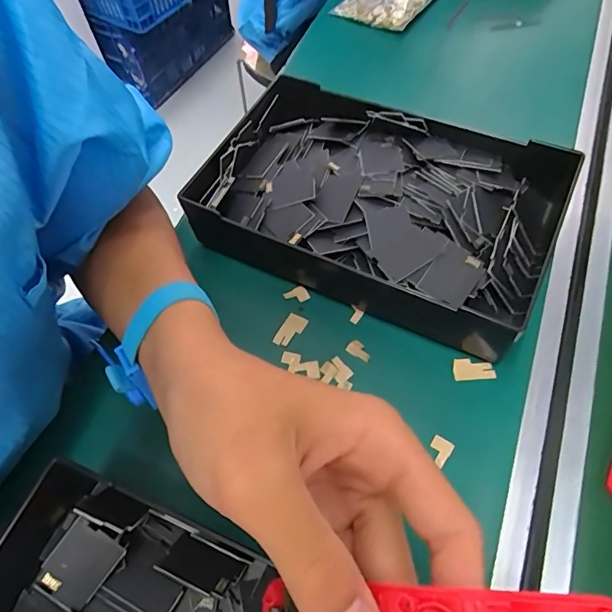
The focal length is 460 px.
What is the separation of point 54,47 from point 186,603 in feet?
0.913

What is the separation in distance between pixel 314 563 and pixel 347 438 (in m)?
0.043

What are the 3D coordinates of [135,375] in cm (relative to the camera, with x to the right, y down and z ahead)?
(-8.8, 3.6, 23.8)

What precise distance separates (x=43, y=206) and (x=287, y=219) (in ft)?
0.504

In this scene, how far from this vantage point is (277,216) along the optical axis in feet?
1.110

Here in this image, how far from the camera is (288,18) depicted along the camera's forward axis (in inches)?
31.43

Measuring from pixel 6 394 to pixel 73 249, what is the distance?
0.098 m

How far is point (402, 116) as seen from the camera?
357mm

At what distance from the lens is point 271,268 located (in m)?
0.364

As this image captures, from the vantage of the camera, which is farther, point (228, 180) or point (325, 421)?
point (228, 180)

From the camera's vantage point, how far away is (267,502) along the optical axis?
0.477ft

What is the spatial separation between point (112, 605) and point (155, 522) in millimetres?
46

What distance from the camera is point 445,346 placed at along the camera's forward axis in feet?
1.074

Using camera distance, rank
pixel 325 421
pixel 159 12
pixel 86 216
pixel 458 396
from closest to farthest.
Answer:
pixel 325 421 → pixel 86 216 → pixel 458 396 → pixel 159 12

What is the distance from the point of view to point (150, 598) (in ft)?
0.778

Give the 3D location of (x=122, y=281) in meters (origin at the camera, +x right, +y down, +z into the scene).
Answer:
(-0.113, -0.015, 0.286)

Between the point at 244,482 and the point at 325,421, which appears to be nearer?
the point at 244,482

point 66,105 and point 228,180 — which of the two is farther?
point 228,180

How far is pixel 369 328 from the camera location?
1.124 feet

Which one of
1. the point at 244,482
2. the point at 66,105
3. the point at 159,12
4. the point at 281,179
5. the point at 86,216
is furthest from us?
the point at 159,12

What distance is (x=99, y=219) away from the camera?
28.9cm

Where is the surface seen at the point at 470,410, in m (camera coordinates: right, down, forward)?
(0.112, 0.071, 0.314)

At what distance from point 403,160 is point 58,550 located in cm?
33.4
